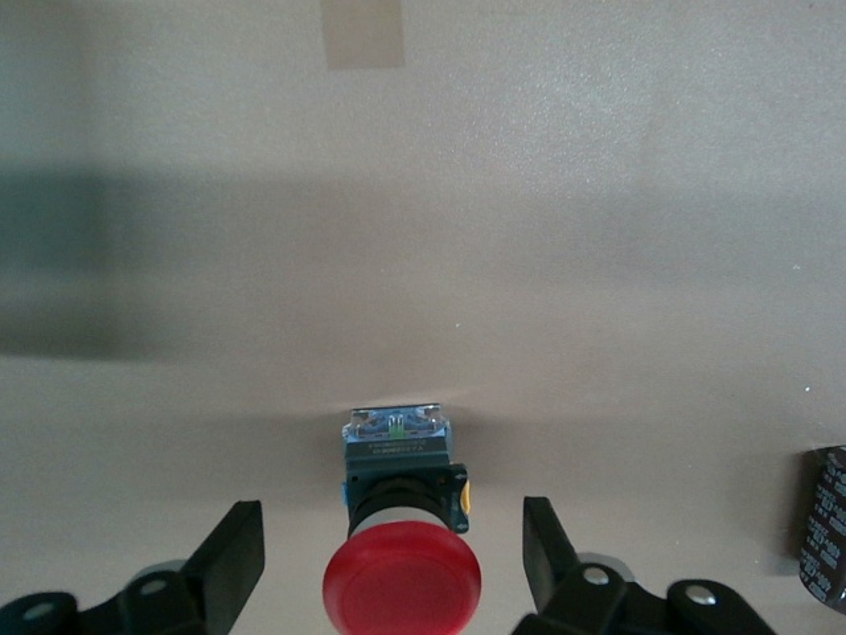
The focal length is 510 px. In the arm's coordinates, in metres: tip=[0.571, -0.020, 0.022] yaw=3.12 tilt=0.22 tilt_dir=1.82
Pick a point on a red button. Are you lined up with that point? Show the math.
Red button: pixel (403, 578)
Going straight down, the gripper lands at: (394, 460)
Gap right in the image ≈ 0.003 m
Gap up in the image ≈ 0.016 m (measured parallel to the ground, though from here the point appears below the landing spot)
Image right, in the arm's axes = (cos(yaw), sin(yaw)) = (cos(3.12), sin(3.12)) = (-1.000, 0.022)
Image up, in the arm's axes = (-sin(yaw), cos(yaw)) = (-0.022, -1.000)
Move = gap right × image right + gap up × image up = 0.003 × (-1.000, 0.022) + 0.016 × (-0.022, -1.000) = (-0.003, -0.016) m
Goal = tip + move = (0.571, -0.020) + (-0.003, -0.016) = (0.568, -0.036) m
Distance to move = √((-0.003)² + (-0.016)²) = 0.016 m
Lined up (within 0.02 m)? 0.016 < 0.02, so yes
